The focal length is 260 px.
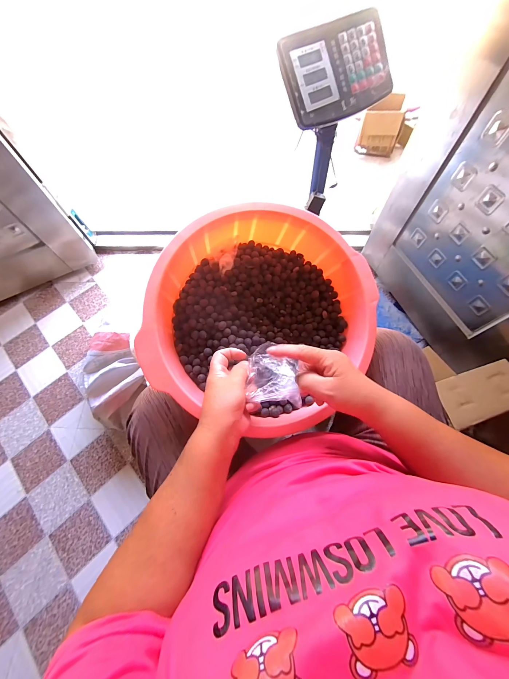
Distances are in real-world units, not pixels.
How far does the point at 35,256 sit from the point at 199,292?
39.58 inches

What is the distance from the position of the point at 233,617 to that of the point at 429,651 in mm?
112

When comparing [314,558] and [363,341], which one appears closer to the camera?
[314,558]

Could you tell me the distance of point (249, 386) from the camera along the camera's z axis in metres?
0.360

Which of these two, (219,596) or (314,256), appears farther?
(314,256)

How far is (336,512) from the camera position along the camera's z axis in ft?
0.718

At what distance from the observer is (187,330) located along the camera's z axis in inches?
17.81

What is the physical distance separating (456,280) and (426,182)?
28.4 cm

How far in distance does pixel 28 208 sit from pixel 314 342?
104.1 centimetres

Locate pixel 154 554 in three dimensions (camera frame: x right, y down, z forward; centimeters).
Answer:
(-9.7, 20.8, 24.9)

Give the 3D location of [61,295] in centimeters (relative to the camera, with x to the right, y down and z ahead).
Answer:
(-80.3, -18.2, 106.7)

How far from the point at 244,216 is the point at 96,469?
0.856 metres

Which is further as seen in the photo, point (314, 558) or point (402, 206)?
point (402, 206)

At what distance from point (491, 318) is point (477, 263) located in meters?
0.154

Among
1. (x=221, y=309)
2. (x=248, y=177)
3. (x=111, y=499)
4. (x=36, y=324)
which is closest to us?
(x=221, y=309)

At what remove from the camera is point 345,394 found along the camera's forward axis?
303 millimetres

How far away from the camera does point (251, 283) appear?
48.1 centimetres

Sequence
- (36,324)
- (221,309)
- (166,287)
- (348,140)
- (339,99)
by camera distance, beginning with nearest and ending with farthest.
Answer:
(166,287)
(221,309)
(339,99)
(36,324)
(348,140)

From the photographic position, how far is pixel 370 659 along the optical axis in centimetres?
13.5

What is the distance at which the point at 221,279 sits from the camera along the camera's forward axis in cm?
46.7

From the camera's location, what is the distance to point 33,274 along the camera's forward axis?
110.5 centimetres

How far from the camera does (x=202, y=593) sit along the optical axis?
0.647ft

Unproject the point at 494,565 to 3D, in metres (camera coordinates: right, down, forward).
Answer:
(0.138, 0.129, 0.147)
